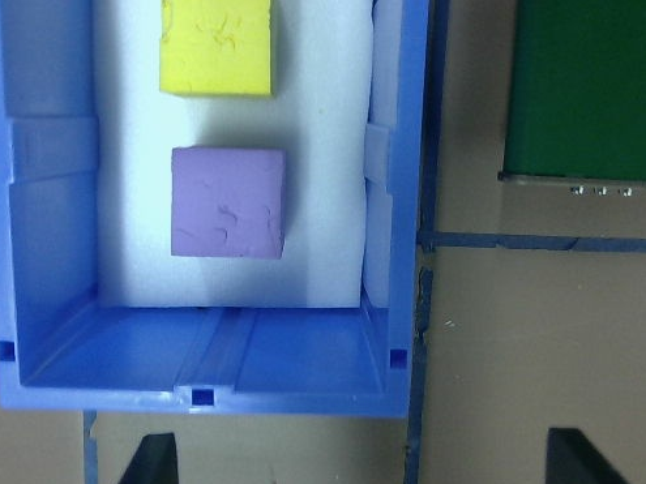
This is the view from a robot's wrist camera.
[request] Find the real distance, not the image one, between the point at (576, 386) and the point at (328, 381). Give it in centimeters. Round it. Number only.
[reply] 23
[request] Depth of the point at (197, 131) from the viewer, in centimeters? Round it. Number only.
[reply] 38
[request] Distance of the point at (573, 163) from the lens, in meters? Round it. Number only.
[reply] 0.35
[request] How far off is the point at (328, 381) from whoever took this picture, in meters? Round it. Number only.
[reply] 0.31
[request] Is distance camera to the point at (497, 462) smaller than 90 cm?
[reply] yes
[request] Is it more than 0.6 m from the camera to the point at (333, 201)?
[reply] no
